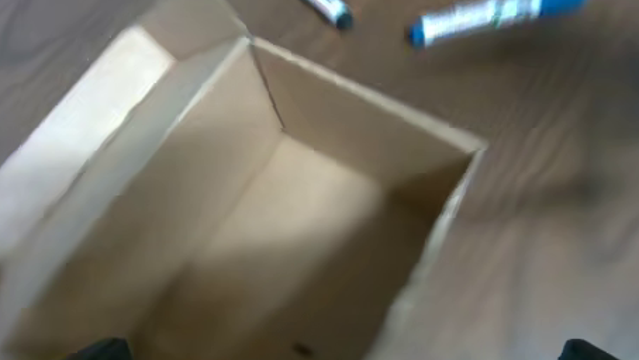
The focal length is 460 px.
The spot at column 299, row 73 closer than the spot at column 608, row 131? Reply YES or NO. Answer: YES.
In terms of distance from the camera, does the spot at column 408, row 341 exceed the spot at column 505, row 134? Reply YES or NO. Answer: NO.
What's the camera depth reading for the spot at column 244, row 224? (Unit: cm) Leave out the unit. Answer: 31.0
